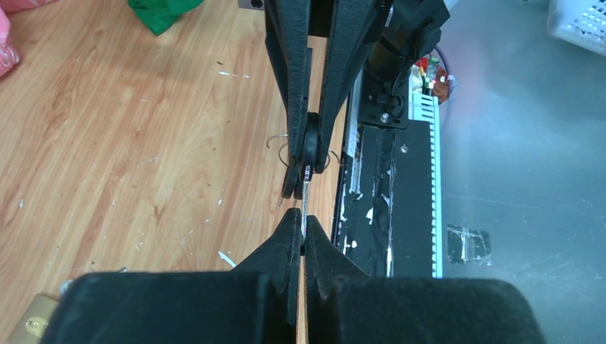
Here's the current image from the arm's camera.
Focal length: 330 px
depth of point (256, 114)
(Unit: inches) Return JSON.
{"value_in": 17.5}

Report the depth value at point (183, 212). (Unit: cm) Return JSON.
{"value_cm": 37.9}

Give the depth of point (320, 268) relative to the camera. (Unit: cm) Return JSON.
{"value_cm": 8.1}

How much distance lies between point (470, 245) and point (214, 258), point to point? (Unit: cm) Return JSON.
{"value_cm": 30.9}

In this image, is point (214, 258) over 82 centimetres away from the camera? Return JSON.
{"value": false}

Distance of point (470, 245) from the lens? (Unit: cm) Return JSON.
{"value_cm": 40.1}

